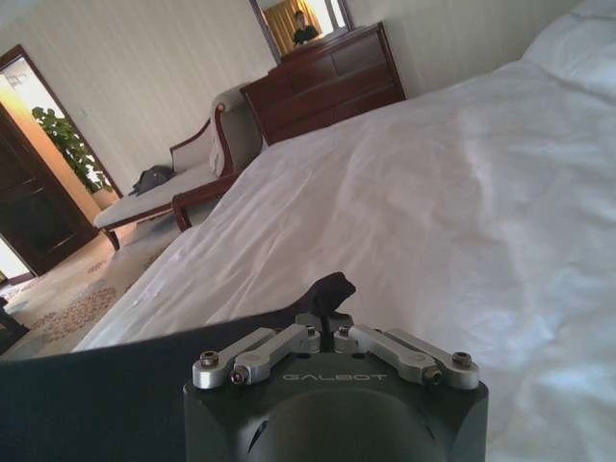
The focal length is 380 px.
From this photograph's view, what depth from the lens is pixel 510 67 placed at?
1.22 metres

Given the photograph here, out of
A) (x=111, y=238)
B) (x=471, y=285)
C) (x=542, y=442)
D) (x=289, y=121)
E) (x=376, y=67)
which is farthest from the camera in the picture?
(x=111, y=238)

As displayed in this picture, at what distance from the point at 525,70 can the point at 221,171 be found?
7.715ft

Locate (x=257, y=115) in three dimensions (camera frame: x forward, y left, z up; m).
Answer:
(3.053, 0.373, 0.968)

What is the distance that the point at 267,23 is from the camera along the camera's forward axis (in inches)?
120.90

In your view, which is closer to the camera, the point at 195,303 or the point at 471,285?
the point at 471,285

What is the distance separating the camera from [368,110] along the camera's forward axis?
2828 mm

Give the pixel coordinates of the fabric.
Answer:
[115, 379]

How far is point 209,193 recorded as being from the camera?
1.74 m

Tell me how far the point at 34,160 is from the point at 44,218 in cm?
68.7

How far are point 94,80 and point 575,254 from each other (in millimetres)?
4354

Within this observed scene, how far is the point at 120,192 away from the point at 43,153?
1088 millimetres

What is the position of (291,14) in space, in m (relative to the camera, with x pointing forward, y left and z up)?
(3.018, 0.099, 1.772)

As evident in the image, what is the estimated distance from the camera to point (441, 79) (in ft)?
9.98

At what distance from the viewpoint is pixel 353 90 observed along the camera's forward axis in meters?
2.79

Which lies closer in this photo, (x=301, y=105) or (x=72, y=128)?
(x=301, y=105)

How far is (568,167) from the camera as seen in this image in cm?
52.6

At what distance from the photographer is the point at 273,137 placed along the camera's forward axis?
10.191ft
